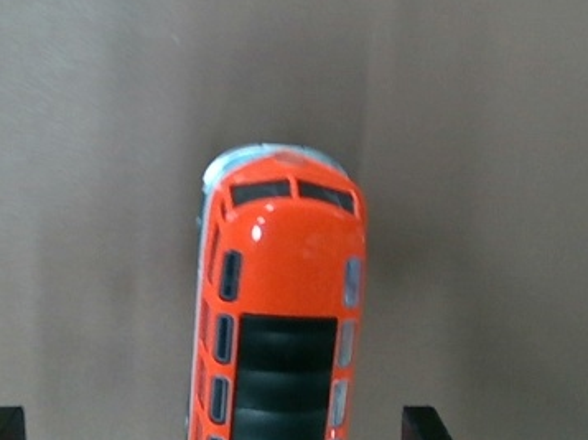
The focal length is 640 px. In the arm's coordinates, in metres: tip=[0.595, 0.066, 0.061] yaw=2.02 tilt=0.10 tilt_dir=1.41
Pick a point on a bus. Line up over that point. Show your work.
Bus: pixel (279, 361)
Where the gripper would land: (215, 418)
Offset right in the picture ≈ 0.016 m
Offset up in the picture ≈ 0.015 m
Picture right, in the arm's axes = (cos(yaw), sin(yaw)) = (cos(2.02), sin(2.02)) = (-0.434, 0.901)
Picture up, in the arm's axes = (-sin(yaw), cos(yaw)) = (-0.901, -0.434)
Move = offset right × picture right + offset up × picture up = 0.016 × (-0.434, 0.901) + 0.015 × (-0.901, -0.434) = (-0.020, 0.008) m
Target = tip + move = (0.595, 0.066) + (-0.020, 0.008) = (0.575, 0.074) m
Length of the move = √((-0.020)² + 0.008²) = 0.022 m
Already lined up (within 0.02 m)? 0.022 ≥ 0.02, so no
